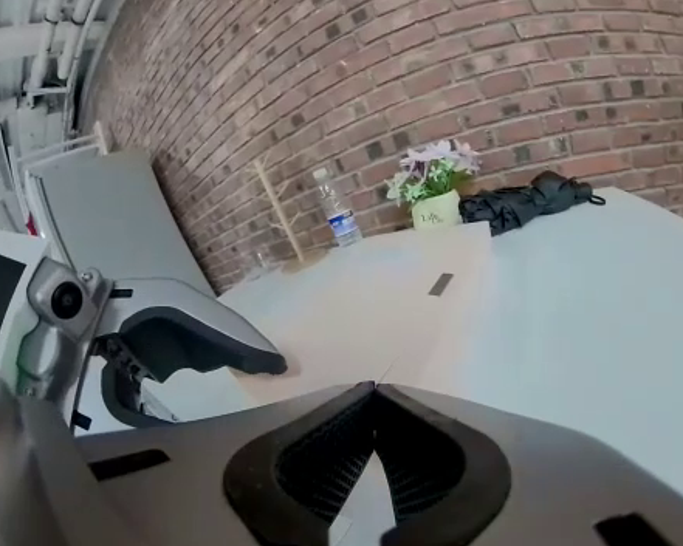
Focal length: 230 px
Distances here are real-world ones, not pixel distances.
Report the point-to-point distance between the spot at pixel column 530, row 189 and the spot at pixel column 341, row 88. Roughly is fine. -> about 20in
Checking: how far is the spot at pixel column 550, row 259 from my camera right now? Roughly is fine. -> about 9in
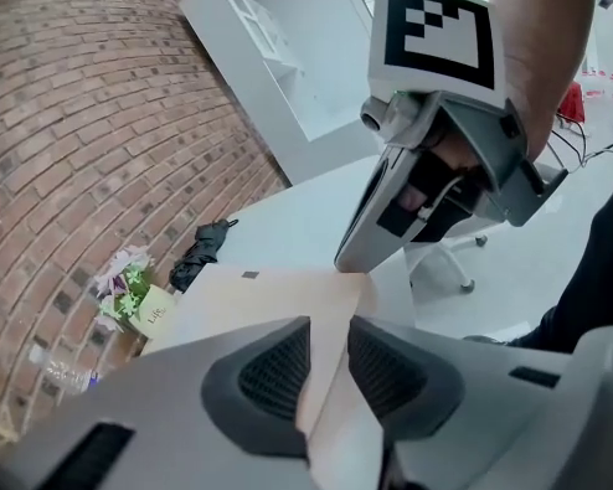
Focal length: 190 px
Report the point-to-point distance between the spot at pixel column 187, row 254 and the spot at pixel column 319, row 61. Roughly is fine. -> about 79in
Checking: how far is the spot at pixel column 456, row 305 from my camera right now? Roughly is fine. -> about 27in
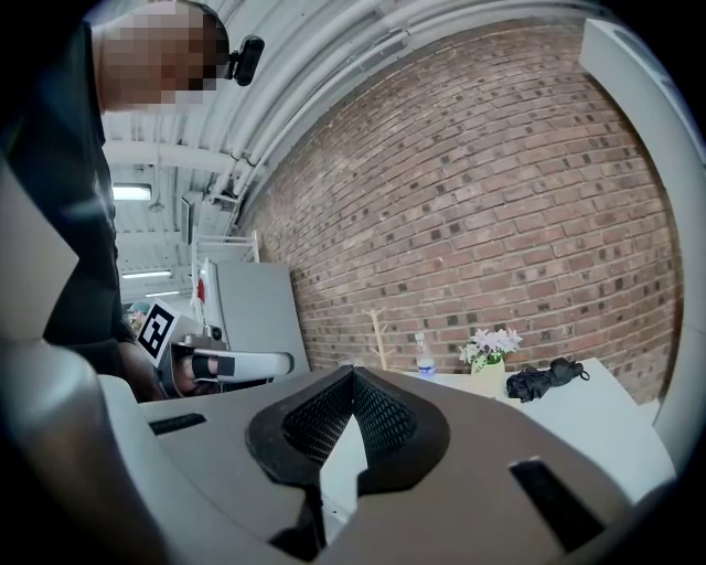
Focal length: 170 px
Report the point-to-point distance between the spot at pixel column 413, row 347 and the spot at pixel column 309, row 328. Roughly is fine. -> about 30in
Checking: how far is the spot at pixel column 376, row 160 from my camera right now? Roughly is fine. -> about 29in
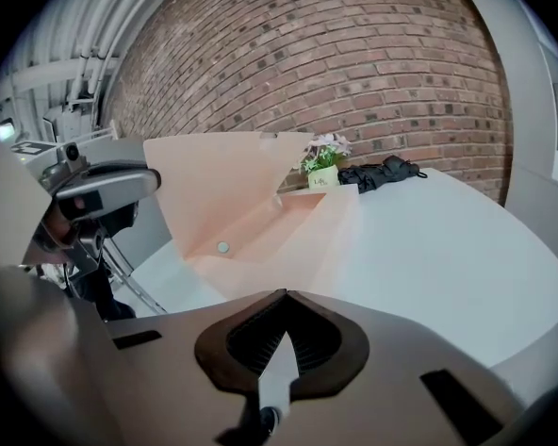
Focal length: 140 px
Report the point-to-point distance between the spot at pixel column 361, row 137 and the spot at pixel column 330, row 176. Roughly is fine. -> about 8in
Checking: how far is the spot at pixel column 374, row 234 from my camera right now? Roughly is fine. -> about 9in
